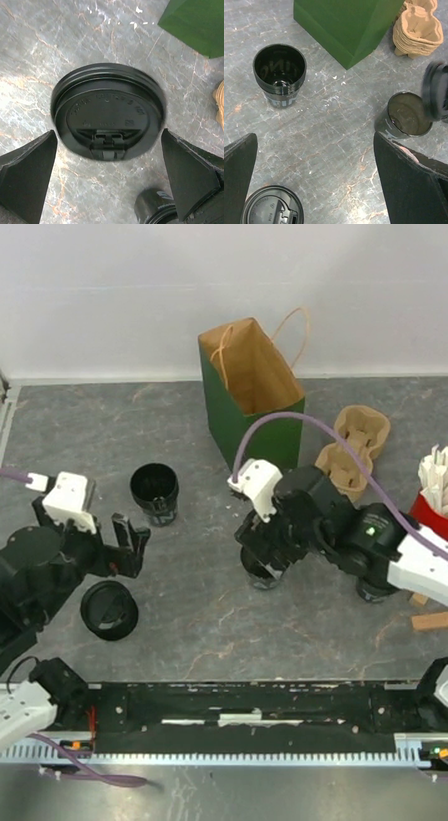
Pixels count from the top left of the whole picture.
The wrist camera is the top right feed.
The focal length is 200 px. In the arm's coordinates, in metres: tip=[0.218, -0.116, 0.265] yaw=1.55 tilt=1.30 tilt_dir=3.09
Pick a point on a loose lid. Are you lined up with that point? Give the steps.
Loose lid: at (272, 207)
Spot straight below the gripper: (299, 177)
Gap right in the image: about -0.042 m
Gap up in the image: about -0.052 m
Image right, in the arm's axes = (cos(yaw), sin(yaw)) = (cos(1.55), sin(1.55)) = (0.021, 1.000)
Image up, in the arm's axes = (-sin(yaw), cos(yaw)) = (-1.000, 0.021)
Move = gap right * image right + gap up * image up = -0.042 * (0.021, 1.000) + (-0.052) * (-1.000, 0.021) = (0.051, -0.043) m
New position = tip + move = (0.218, -0.116) + (0.051, -0.043) = (0.269, -0.159) m
Length of the move = sqrt(0.051^2 + (-0.043)^2) = 0.067 m
Lined up (within 0.02 m)? 0.067 >= 0.02, so no
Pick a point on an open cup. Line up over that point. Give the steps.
Open cup: at (279, 74)
Spot straight below the gripper: (299, 177)
Gap right in the image: about -0.049 m
Gap up in the image: about 0.197 m
Image right, in the arm's axes = (cos(yaw), sin(yaw)) = (cos(1.55), sin(1.55)) = (0.021, 1.000)
Image up, in the arm's axes = (-sin(yaw), cos(yaw)) = (-1.000, 0.021)
Move = gap right * image right + gap up * image up = -0.049 * (0.021, 1.000) + 0.197 * (-1.000, 0.021) = (-0.198, -0.045) m
New position = tip + move = (0.218, -0.116) + (-0.198, -0.045) = (0.020, -0.161) m
Length of the move = sqrt((-0.198)^2 + (-0.045)^2) = 0.203 m
Lined up to begin with (within 0.02 m)? 0.203 >= 0.02, so no
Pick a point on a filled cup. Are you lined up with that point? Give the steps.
Filled cup: at (404, 118)
Spot straight below the gripper: (299, 177)
Gap right in the image: about 0.208 m
Gap up in the image: about 0.111 m
Image right, in the arm's axes = (cos(yaw), sin(yaw)) = (cos(1.55), sin(1.55)) = (0.021, 1.000)
Image up, in the arm's axes = (-sin(yaw), cos(yaw)) = (-1.000, 0.021)
Move = gap right * image right + gap up * image up = 0.208 * (0.021, 1.000) + 0.111 * (-1.000, 0.021) = (-0.107, 0.210) m
New position = tip + move = (0.218, -0.116) + (-0.107, 0.210) = (0.111, 0.094) m
Length of the move = sqrt((-0.107)^2 + 0.210^2) = 0.236 m
Lined up (within 0.02 m)? 0.236 >= 0.02, so no
